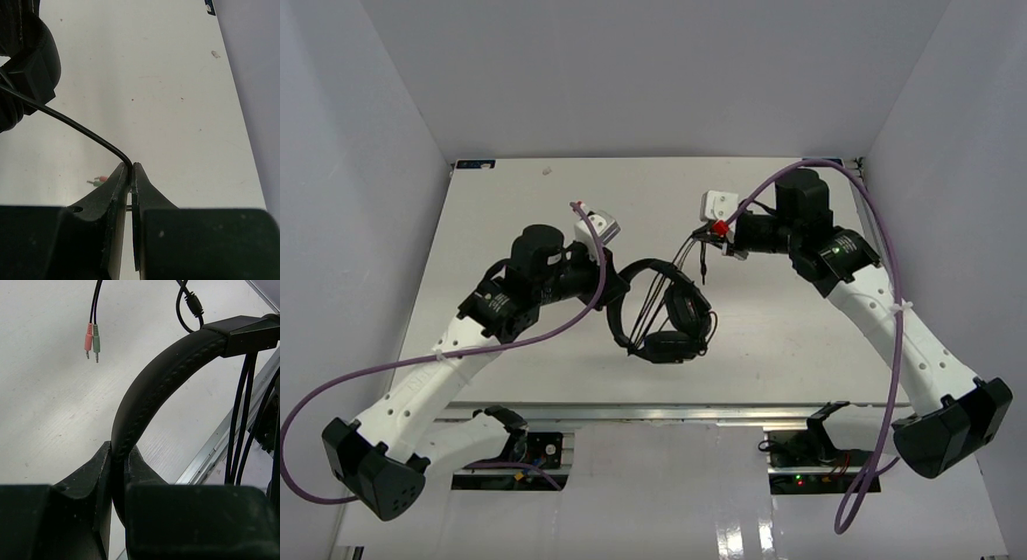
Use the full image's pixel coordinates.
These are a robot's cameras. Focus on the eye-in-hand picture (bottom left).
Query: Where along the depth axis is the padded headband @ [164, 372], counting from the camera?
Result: 0.10 m or so.
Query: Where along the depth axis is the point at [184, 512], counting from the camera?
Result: 0.03 m or so.
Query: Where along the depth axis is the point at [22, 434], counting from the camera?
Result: 0.35 m or so.
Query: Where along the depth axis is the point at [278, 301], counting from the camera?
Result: 0.60 m or so.
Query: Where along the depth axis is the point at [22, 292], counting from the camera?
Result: 0.39 m or so.
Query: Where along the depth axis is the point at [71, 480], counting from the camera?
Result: 0.08 m or so.
